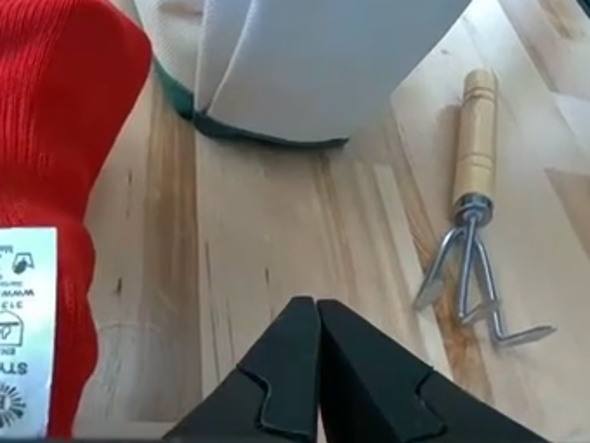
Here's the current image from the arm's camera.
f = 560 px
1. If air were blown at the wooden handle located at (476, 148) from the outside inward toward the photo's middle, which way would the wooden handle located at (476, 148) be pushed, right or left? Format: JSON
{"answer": "left"}
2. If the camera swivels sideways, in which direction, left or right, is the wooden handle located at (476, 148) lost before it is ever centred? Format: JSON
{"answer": "left"}
